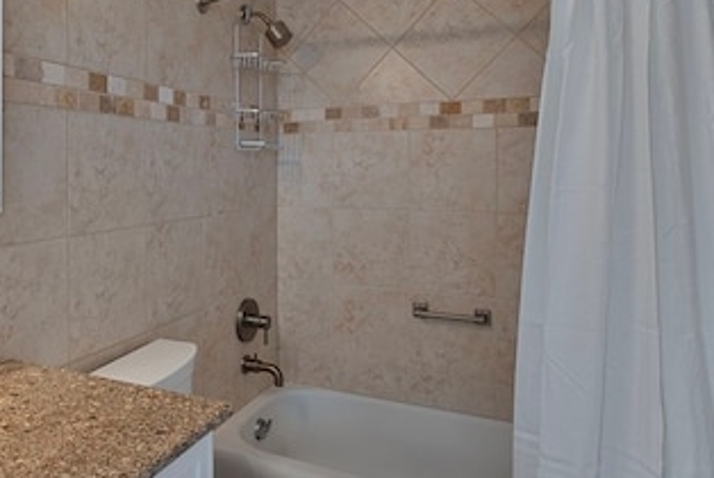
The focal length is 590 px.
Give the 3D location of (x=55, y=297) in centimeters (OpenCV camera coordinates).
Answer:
(-77, 15, 141)

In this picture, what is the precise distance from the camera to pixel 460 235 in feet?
8.30

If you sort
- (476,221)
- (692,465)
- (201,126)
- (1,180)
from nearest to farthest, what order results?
(1,180) < (692,465) < (201,126) < (476,221)

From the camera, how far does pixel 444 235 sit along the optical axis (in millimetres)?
2543

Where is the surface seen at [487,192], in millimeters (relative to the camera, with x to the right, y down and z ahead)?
(488, -203, 2478)

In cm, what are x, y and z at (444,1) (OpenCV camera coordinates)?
(34, -99, 243)

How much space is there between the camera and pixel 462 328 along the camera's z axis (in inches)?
102

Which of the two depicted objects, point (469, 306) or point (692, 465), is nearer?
point (692, 465)

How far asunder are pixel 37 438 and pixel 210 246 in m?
1.22

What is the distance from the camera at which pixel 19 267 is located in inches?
50.7

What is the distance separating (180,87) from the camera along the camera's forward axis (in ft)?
6.20

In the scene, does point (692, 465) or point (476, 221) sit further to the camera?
point (476, 221)

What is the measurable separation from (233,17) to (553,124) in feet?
4.24

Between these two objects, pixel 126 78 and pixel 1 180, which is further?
pixel 126 78

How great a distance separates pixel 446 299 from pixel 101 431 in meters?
1.76

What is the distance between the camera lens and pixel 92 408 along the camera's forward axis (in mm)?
1088

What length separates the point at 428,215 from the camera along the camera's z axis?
2545 millimetres

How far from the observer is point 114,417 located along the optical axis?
3.48 feet

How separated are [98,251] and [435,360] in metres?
1.55

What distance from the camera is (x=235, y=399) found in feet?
7.97

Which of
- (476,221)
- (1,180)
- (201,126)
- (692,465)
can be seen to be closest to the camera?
(1,180)

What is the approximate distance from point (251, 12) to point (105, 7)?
34.9 inches

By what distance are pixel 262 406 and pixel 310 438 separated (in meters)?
0.32
